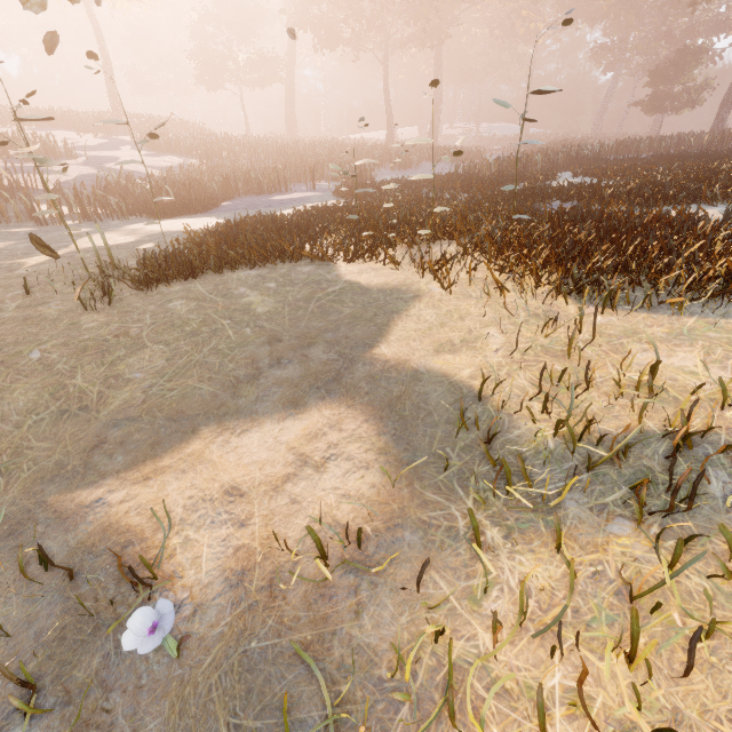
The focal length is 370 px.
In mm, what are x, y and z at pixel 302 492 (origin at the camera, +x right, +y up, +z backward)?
(-473, -942, -2727)

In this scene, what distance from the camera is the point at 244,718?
1.72 metres

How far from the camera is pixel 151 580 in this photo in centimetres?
228

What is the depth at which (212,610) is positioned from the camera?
2143 mm

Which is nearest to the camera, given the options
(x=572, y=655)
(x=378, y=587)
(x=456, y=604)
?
(x=572, y=655)

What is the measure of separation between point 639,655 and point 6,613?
335 centimetres

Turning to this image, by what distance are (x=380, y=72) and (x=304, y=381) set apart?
243 feet

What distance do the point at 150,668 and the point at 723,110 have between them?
1915 inches

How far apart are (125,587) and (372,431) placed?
76.1 inches

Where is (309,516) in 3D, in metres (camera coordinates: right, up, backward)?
(-0.36, -0.95, -2.31)

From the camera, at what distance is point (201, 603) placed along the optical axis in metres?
2.18

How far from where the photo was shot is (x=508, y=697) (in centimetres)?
163

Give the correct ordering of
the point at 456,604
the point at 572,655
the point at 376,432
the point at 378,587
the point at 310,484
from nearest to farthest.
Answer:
1. the point at 572,655
2. the point at 456,604
3. the point at 378,587
4. the point at 310,484
5. the point at 376,432

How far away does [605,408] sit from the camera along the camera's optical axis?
9.50 ft

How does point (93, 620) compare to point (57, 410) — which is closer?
point (93, 620)

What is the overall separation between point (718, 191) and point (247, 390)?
35.0 feet

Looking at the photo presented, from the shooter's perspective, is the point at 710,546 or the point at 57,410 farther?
the point at 57,410

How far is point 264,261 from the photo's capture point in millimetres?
6488

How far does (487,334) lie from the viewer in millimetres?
3842

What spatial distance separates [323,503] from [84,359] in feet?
11.4

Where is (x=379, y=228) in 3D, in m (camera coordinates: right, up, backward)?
(0.26, 2.75, -7.30)

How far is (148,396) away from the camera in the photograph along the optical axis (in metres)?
3.66

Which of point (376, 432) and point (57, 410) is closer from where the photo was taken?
point (376, 432)
